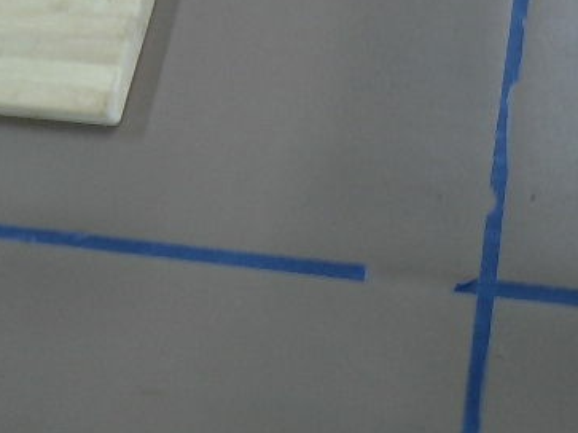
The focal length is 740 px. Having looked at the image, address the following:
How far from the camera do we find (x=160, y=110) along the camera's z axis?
20.07 inches

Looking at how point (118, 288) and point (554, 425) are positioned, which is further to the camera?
point (118, 288)

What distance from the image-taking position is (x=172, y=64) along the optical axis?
0.518 m

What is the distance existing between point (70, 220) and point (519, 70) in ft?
1.004

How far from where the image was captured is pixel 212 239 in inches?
18.56

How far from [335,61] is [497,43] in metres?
0.106

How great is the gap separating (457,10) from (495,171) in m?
0.115

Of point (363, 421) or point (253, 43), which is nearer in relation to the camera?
point (363, 421)

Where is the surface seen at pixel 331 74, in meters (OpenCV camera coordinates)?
(0.028, -0.094, 0.484)

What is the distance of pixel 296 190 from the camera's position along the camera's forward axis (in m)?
0.466

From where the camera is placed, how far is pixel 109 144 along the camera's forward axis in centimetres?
51.3

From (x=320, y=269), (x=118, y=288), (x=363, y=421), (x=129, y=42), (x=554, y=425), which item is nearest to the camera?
(x=554, y=425)

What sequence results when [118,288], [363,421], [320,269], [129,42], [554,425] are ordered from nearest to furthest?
1. [554,425]
2. [363,421]
3. [320,269]
4. [118,288]
5. [129,42]

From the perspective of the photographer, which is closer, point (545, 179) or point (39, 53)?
point (545, 179)

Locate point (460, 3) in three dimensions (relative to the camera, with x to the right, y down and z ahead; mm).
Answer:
(112, -139, 473)

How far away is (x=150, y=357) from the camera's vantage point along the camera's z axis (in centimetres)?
46.0

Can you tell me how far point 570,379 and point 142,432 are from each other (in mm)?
249

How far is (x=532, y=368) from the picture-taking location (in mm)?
396

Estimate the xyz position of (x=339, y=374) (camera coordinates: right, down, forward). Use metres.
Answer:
(0.030, 0.092, 0.425)

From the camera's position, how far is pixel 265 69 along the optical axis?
1.632 ft

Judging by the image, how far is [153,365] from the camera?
0.458 m

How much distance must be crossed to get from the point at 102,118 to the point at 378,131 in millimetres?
185

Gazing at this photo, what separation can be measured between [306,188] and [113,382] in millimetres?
166
